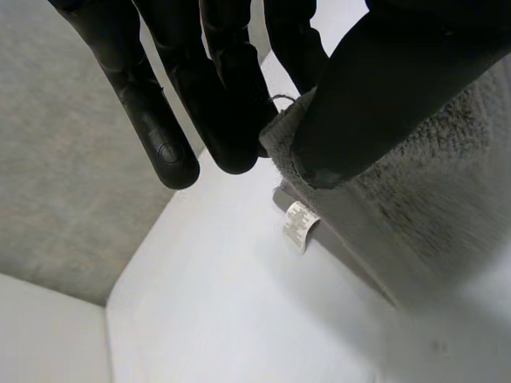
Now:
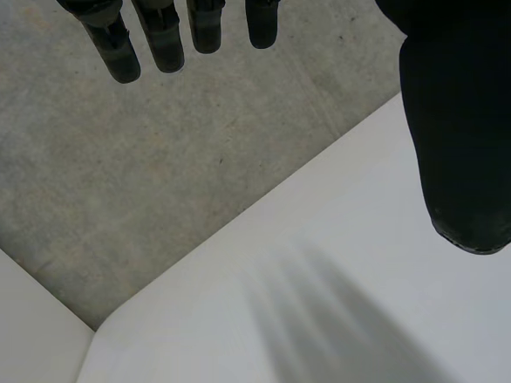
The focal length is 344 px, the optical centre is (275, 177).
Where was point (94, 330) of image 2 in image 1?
[103, 306]
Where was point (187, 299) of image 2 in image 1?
[172, 246]
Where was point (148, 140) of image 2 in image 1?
[85, 132]
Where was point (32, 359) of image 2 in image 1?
[66, 337]
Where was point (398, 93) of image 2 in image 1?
hidden
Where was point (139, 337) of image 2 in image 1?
[146, 288]
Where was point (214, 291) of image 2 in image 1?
[191, 230]
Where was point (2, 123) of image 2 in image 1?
out of view
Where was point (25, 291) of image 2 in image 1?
[31, 295]
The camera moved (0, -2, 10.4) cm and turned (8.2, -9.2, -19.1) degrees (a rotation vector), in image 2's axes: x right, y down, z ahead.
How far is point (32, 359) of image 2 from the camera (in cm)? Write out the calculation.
Match in image 1: (66, 337)
Lens distortion: small
Corrected for the turn = (66, 337) rotated by (-8.2, 9.2, 19.1) degrees = (79, 314)
Disparity in x = 79 − 32 = 47 px
Pixels from centre = 79 − 275 = -196 px
Depth = (focal length × move right − pixels from centre × move ahead) / disparity = (344 × 0 − (-196) × 10.4) / 47 = (0 − (-2038.4)) / 47 = 2038.4 / 47 = 43.4 cm
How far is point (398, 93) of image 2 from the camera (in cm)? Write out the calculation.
Match in image 1: hidden, so can't triangulate
Depth by eye ≈ 66.6 cm
